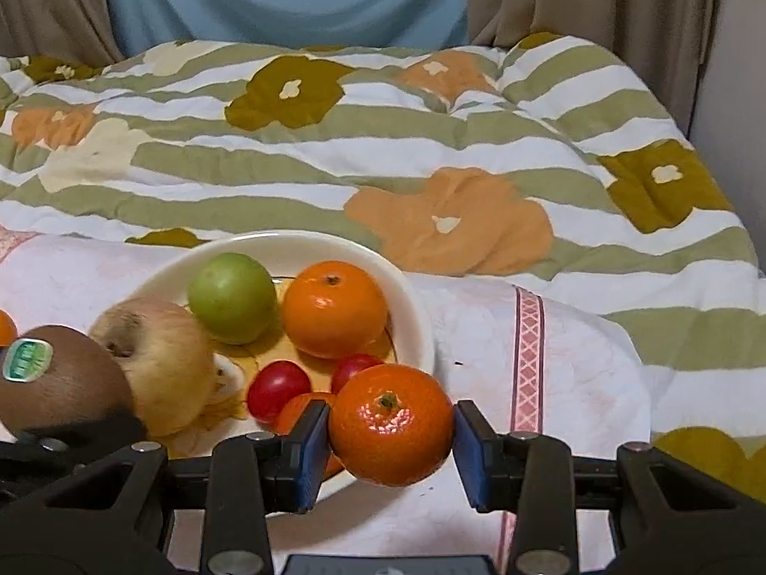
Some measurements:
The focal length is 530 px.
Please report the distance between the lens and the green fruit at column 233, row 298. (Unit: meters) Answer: 0.285 m
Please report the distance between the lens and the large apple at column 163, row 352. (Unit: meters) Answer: 0.228 m
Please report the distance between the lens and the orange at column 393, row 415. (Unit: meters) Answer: 0.126 m
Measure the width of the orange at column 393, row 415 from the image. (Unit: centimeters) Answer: 3.1 cm
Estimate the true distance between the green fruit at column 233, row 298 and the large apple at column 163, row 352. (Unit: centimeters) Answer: 6.4 cm
